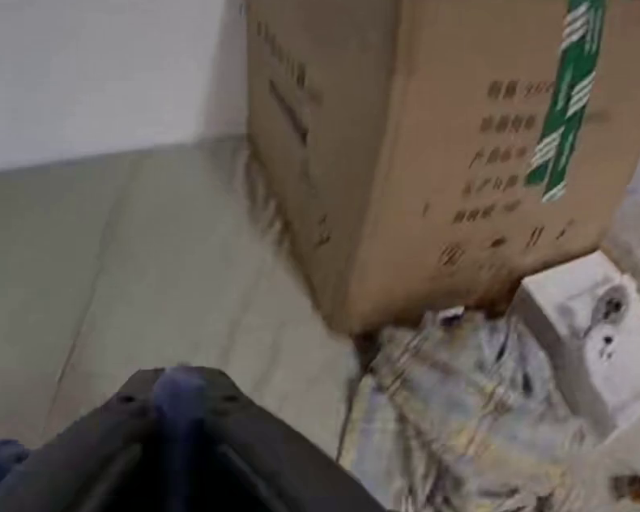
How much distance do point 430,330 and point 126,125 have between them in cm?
77.9

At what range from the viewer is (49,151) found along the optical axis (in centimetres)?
90.8

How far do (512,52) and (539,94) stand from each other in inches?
3.04

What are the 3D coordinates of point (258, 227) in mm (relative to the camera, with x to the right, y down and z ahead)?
(-110, -52, 830)

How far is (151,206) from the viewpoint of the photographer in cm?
83.7

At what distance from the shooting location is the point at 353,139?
528mm

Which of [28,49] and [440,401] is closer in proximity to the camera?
[440,401]

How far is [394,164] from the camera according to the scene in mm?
489

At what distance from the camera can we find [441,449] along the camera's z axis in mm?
499

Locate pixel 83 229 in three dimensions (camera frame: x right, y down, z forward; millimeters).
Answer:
(-431, -41, 767)

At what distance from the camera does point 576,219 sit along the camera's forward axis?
2.281 feet

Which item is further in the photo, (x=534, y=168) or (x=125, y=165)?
(x=125, y=165)

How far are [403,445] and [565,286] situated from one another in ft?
1.261

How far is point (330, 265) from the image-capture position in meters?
0.666

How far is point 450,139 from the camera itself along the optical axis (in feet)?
1.611

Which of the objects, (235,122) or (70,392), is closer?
(70,392)

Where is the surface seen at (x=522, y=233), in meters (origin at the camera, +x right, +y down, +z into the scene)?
(0.303, -0.023, 0.658)

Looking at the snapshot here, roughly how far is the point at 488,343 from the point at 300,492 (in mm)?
547

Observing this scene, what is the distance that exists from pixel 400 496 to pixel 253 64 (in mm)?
817

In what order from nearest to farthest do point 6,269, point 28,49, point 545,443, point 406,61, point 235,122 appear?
point 406,61, point 545,443, point 6,269, point 28,49, point 235,122

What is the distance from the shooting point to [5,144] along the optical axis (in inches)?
33.31

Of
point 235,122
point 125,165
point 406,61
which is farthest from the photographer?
point 235,122

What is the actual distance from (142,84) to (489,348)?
0.839 meters
